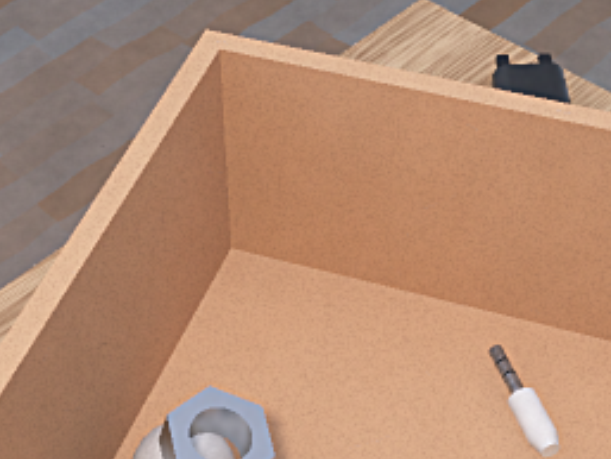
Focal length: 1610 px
measured depth of the point at x=547, y=36 (cm) = 216
nearer item, the point at x=412, y=227 vs the nut at x=217, y=419 = nut at x=217, y=419
distance between the point at x=155, y=174 and the nut at x=217, y=419 (cm) = 10
camera-to-point at x=155, y=415 distance (cm) = 69
the point at x=500, y=179 observed depth (cm) = 68
estimated 3D distance, the point at x=412, y=227 to the point at x=500, y=179 (cm) = 5
the point at x=155, y=174 camera distance (cm) = 65
the point at x=101, y=151 distance from viewpoint (cm) = 201
